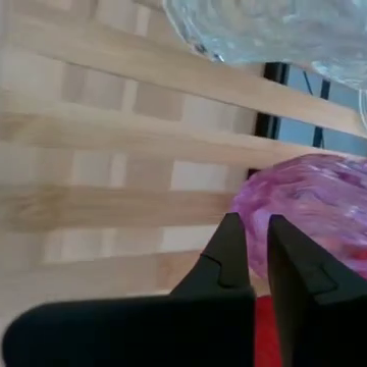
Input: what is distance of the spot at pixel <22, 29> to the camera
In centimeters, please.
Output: The spot at pixel <22, 29> sits about 10.0 cm away.
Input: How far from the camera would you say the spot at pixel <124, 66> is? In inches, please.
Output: The spot at pixel <124, 66> sits about 4.5 in away.
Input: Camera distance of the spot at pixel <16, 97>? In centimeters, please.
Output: About 10.2 cm from the camera.
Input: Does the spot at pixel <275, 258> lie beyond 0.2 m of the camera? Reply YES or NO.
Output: NO
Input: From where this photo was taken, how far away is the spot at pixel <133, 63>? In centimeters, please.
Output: It's roughly 11.6 cm from the lens.
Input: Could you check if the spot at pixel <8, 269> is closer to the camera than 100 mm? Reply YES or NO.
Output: NO
